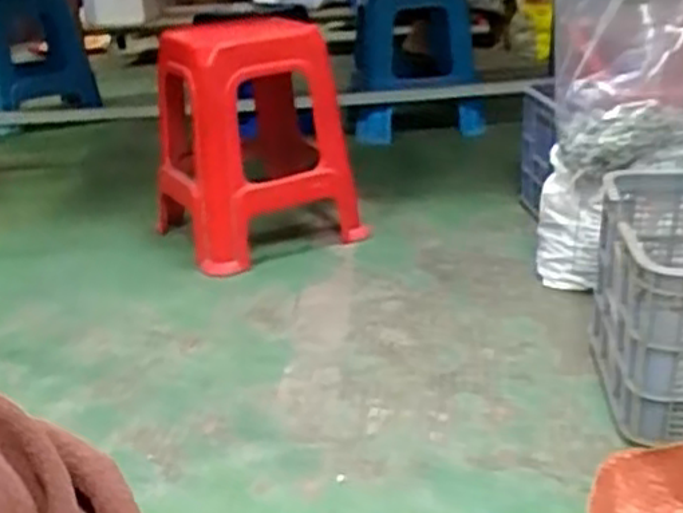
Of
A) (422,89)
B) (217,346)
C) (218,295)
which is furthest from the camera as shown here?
(422,89)

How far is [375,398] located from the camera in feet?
4.456

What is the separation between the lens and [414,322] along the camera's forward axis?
1.619 m

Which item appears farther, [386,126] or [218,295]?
[386,126]

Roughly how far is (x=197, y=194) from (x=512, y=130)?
3.718 feet

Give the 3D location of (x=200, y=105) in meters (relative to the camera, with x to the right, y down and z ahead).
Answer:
(-0.265, -0.284, 1.651)

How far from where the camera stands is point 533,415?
1332 millimetres

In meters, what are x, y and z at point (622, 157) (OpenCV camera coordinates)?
(0.526, -0.186, 1.654)

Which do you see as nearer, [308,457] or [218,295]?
[308,457]

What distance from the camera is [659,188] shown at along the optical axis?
4.669 ft

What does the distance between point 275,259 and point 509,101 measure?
92.0cm

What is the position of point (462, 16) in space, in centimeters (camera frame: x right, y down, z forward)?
(28.9, -57.2, 210.7)

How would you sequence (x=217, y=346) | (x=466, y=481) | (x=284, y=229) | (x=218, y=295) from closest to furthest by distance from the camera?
(x=466, y=481)
(x=217, y=346)
(x=218, y=295)
(x=284, y=229)

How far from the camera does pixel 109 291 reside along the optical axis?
5.942ft

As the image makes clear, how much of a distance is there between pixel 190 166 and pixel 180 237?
0.199 meters

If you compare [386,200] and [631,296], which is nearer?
[631,296]

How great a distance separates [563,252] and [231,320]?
65.2 centimetres

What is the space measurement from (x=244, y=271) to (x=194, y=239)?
0.125 meters

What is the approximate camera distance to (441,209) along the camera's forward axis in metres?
2.084

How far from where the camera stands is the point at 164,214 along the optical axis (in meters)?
1.986

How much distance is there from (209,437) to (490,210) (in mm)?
1040

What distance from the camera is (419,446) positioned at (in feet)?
4.192

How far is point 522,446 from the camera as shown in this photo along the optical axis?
4.110 feet
